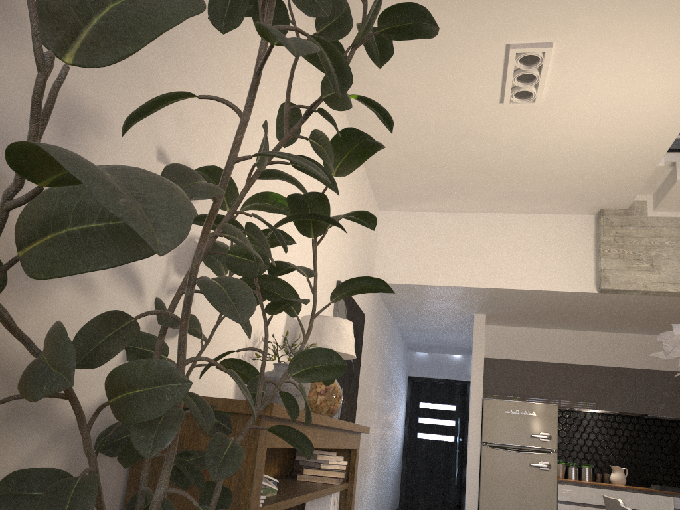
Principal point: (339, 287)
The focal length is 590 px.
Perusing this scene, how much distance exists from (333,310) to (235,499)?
2827 millimetres

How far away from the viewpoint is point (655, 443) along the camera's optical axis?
7.02m

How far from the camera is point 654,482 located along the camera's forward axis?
272 inches

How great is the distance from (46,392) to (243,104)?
2.10 metres

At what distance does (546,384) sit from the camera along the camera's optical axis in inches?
280

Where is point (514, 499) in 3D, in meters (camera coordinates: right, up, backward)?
(1.94, -2.35, -6.52)

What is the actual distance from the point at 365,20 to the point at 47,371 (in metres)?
1.13

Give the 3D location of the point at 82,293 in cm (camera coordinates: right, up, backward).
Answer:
(-69, -2, -158)

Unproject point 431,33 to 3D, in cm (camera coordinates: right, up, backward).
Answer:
(22, 62, -144)

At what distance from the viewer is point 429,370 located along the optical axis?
10.5m

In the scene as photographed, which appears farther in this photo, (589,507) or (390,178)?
(589,507)

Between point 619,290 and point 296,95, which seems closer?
point 296,95

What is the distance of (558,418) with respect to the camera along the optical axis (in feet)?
24.0

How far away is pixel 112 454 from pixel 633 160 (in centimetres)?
469

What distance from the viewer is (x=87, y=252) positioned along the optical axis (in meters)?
0.65

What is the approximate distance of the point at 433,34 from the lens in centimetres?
143

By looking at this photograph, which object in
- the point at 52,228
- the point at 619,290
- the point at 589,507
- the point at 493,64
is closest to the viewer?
the point at 52,228

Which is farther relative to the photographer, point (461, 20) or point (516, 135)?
point (516, 135)

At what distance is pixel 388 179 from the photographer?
570 centimetres

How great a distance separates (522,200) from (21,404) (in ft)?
17.3

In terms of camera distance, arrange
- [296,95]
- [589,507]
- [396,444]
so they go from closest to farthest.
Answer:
[296,95] < [589,507] < [396,444]

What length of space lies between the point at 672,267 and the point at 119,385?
5.81 m

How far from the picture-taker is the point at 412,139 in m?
4.90
